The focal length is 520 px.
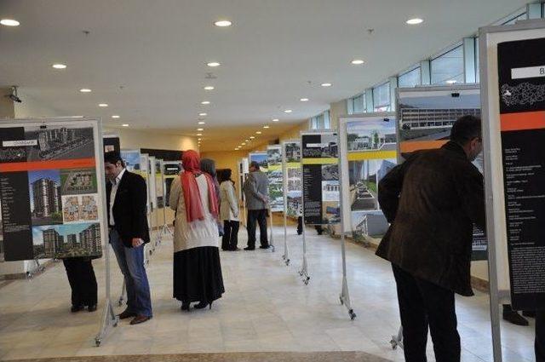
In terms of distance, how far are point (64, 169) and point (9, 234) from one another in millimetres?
736

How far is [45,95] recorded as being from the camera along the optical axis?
991cm

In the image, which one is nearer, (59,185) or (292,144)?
(59,185)

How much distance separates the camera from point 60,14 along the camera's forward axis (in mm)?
5066

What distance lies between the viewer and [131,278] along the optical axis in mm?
5023

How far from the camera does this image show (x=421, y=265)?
246 centimetres

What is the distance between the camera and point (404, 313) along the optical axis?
2.88 m

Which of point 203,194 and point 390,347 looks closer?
point 390,347

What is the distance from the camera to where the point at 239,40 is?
636 cm

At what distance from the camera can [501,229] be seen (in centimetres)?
215

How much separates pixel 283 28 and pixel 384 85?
4778 mm

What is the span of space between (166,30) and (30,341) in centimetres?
343

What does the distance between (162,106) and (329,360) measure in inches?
365

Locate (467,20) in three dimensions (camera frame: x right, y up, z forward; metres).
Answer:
(2.20, 1.81, 5.92)

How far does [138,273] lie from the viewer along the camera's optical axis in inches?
195

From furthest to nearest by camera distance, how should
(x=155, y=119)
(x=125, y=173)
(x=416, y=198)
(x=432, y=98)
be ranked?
(x=155, y=119) → (x=125, y=173) → (x=432, y=98) → (x=416, y=198)

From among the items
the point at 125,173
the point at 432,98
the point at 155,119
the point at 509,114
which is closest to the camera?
the point at 509,114

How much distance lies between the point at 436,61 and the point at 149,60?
14.1 ft

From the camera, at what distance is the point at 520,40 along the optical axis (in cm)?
210

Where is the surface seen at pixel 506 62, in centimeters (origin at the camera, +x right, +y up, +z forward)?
(94, 48, 211)

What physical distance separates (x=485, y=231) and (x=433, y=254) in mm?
303

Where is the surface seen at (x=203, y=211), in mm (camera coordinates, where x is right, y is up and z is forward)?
(-692, -309, 5289)

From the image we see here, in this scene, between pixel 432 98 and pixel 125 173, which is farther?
pixel 125 173
